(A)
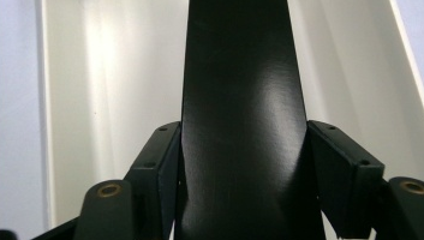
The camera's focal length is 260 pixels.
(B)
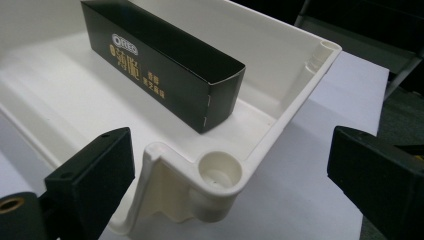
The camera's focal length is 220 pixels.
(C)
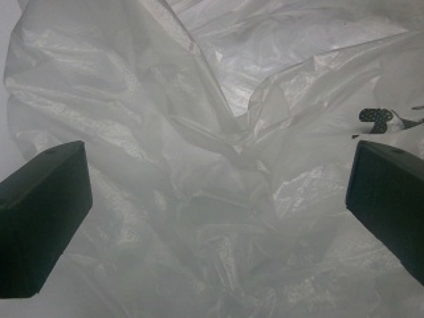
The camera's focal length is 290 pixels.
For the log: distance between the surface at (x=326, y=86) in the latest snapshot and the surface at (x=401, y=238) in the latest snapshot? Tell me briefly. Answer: It comes to 5.0 cm.
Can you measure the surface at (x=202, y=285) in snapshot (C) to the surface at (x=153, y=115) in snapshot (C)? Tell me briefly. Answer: I get 7.5 cm.
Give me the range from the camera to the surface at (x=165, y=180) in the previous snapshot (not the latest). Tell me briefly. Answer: The depth is 9.4 cm.
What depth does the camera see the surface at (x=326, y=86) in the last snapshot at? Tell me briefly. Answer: Looks like 9.5 cm.
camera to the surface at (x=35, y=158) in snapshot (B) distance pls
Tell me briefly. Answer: 15.4 cm or so.
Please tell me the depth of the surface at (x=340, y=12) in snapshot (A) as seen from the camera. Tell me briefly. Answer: I'd estimate 19.1 cm.
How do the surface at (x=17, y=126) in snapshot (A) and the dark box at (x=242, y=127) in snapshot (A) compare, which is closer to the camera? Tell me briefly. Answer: The dark box at (x=242, y=127) in snapshot (A) is nearer.
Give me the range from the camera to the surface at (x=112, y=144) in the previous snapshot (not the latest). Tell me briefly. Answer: I'd say 7.5 cm.
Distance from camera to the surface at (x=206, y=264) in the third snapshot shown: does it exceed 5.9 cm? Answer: Yes.
